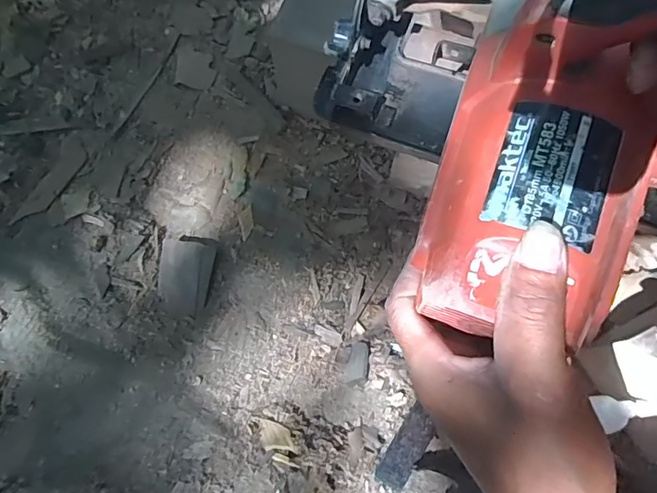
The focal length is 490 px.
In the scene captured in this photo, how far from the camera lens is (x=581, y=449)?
177 mm

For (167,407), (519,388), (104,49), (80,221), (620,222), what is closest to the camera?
(519,388)

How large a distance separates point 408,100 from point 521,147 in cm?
12.1

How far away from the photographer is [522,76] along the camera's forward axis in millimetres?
222

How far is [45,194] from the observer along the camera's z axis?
60.4cm

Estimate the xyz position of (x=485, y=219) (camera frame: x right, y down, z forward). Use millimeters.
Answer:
(67, -11, 208)

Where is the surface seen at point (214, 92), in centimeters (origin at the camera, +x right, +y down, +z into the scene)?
(-14.7, -20.0, 62.9)

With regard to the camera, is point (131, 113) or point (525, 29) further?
point (131, 113)

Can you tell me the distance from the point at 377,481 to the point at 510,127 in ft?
1.351

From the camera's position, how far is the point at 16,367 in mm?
539

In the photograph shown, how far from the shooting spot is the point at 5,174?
1.993 ft

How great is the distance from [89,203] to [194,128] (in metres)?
0.159

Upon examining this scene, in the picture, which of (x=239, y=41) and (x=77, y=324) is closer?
(x=77, y=324)

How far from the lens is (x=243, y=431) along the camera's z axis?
1.678 feet

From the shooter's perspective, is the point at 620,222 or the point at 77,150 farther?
the point at 77,150

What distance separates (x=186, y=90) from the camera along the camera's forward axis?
0.637 m

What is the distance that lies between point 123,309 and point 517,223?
47.4 cm

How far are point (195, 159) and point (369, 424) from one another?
376 millimetres

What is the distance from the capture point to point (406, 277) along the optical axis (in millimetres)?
254

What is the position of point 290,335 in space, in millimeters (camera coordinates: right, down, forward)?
(-42, 100, 547)

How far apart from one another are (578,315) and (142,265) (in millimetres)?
485

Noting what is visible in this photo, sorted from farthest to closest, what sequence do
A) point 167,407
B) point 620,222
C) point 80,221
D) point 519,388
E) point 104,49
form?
point 104,49 → point 80,221 → point 167,407 → point 620,222 → point 519,388

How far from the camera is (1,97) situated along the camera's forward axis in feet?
2.094
